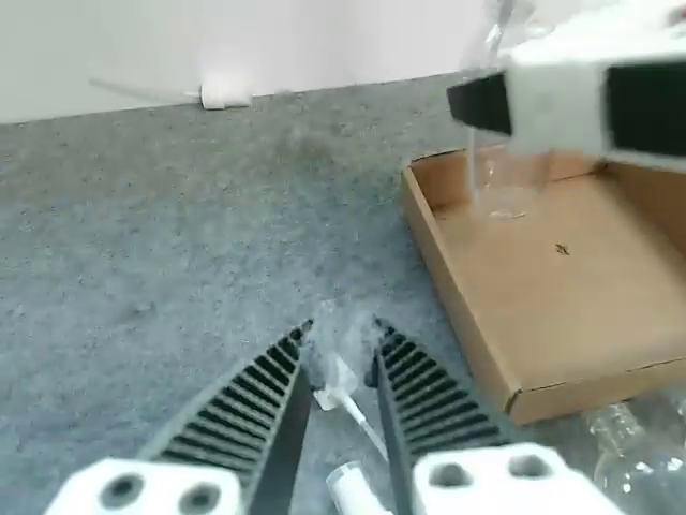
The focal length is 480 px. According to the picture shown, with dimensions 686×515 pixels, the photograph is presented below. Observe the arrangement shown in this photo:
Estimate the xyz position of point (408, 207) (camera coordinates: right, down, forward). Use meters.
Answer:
(0.042, -0.031, 0.307)

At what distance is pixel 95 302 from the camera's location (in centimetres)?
29.7

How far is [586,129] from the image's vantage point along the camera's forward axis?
158mm

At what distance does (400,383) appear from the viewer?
0.11 metres

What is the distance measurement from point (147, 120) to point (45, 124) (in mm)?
93

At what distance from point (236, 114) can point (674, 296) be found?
343 mm

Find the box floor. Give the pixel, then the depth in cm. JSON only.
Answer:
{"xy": [557, 279], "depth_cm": 28.2}

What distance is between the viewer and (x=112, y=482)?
0.07m

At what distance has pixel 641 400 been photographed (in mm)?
235

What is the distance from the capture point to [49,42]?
391 millimetres

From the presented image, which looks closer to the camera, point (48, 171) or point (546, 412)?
point (546, 412)

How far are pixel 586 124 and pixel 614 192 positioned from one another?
0.629 feet

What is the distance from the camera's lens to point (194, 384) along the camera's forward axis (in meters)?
0.26

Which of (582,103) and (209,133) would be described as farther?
(209,133)

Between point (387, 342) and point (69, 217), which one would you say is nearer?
point (387, 342)

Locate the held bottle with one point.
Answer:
(503, 177)

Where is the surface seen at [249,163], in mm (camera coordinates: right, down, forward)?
(-72, -71, 372)

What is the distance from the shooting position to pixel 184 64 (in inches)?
16.15

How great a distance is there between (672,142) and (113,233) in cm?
32.0
